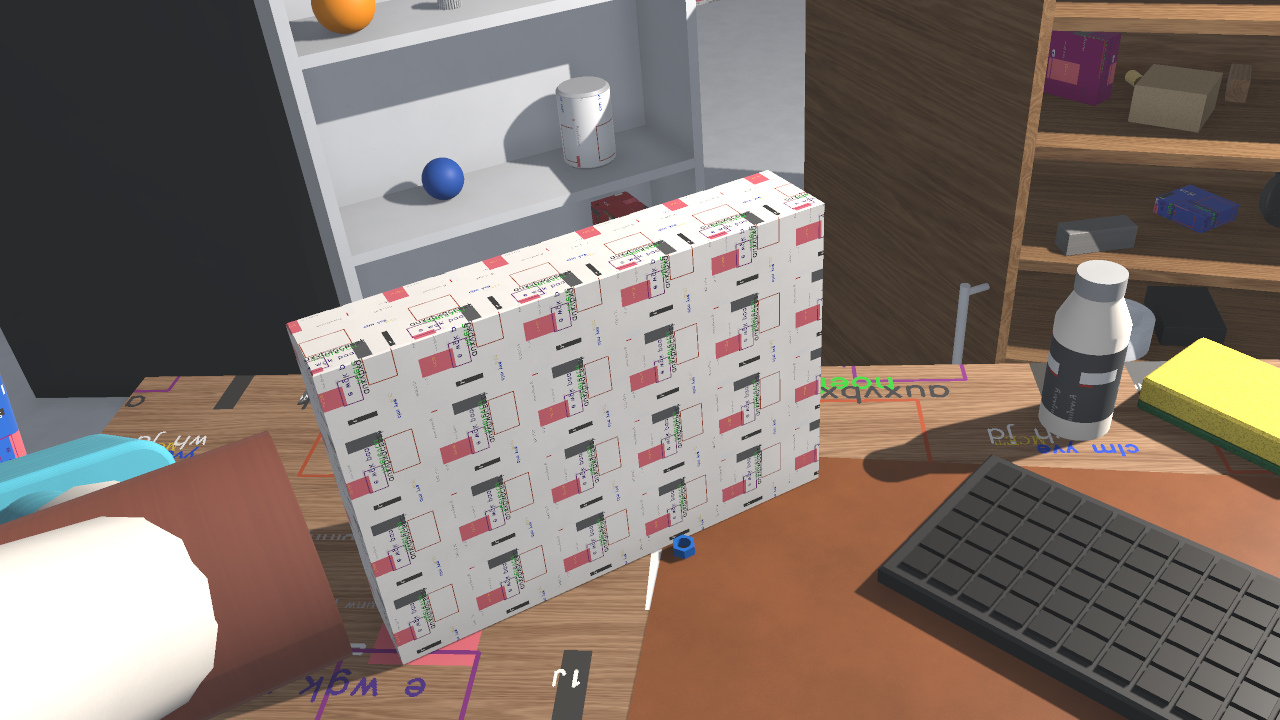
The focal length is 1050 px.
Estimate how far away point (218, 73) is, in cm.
163.6
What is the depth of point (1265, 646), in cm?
53.5
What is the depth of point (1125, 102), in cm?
149.6
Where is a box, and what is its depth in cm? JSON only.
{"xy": [571, 403], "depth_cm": 55.9}
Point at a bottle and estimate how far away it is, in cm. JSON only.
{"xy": [1087, 353], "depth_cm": 66.3}
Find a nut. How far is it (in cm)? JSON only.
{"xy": [684, 542], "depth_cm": 64.8}
